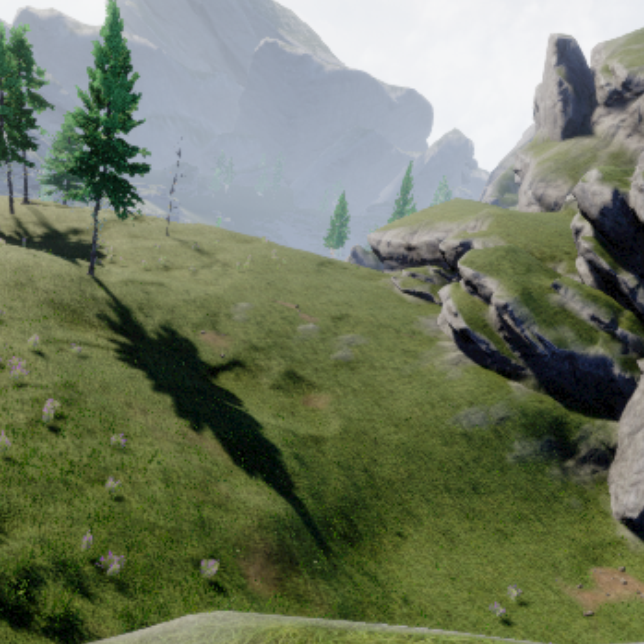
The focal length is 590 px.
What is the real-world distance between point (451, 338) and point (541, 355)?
7.17 metres

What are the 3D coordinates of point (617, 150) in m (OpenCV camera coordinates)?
(31.50, -17.94, 63.07)

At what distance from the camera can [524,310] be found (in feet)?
123

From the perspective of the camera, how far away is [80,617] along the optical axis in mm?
13806

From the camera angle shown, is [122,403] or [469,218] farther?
[469,218]

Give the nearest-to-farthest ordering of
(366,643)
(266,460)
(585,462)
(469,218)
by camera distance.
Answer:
(366,643) → (266,460) → (585,462) → (469,218)

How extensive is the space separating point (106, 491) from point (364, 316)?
85.2ft

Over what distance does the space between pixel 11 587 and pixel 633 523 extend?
2710 centimetres

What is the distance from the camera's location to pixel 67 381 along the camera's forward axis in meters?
25.2

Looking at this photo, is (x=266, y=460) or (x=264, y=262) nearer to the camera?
(x=266, y=460)

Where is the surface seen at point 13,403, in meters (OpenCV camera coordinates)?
(-11.65, 3.20, 22.90)

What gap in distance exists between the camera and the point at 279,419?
101ft

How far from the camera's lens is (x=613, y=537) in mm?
27710

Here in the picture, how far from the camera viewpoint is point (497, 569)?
25.0 metres

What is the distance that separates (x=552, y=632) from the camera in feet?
70.6

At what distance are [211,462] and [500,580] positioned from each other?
530 inches

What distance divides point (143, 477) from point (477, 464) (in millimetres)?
17837

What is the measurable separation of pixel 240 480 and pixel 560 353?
21.9m

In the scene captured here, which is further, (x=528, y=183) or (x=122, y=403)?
(x=528, y=183)

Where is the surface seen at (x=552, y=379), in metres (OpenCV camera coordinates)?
(14.47, 3.69, 36.00)

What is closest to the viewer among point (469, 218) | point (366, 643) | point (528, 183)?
point (366, 643)

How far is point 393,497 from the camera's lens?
93.0 ft

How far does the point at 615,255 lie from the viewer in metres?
38.7
